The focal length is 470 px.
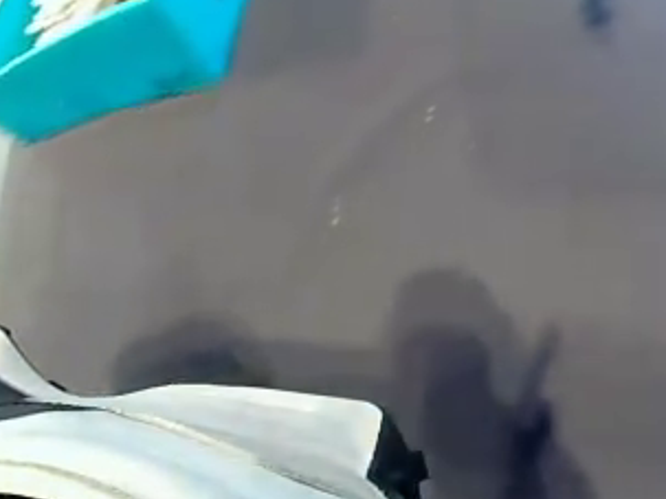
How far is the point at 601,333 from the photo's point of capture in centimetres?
30.3

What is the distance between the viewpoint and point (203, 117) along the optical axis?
1.404 ft

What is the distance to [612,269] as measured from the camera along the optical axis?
31.2 cm

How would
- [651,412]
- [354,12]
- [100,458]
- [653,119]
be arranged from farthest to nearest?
[354,12]
[653,119]
[651,412]
[100,458]

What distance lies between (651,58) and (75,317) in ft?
2.000

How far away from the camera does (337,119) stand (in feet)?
1.288

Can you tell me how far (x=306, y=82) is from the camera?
410 millimetres

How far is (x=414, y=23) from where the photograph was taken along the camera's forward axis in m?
0.404

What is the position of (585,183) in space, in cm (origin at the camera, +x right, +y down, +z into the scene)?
(19.7, -6.2, 33.3)

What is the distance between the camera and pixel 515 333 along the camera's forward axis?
1.044ft

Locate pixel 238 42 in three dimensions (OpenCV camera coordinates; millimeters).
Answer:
(-104, -216, 444)

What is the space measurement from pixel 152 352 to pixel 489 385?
28.4 cm

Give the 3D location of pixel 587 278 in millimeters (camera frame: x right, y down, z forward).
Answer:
(191, 15, 315)

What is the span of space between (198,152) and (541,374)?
0.351 m

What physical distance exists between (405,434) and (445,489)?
0.052 m

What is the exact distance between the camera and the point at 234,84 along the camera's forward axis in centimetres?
42.9

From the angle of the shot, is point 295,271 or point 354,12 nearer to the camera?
point 295,271

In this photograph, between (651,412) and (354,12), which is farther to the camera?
(354,12)

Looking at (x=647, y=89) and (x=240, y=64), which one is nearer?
(x=647, y=89)

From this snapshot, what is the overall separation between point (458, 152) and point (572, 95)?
0.392 feet

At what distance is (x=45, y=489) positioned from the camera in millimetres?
67

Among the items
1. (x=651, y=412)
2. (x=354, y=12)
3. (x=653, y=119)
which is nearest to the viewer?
(x=651, y=412)

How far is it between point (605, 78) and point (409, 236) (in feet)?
0.775
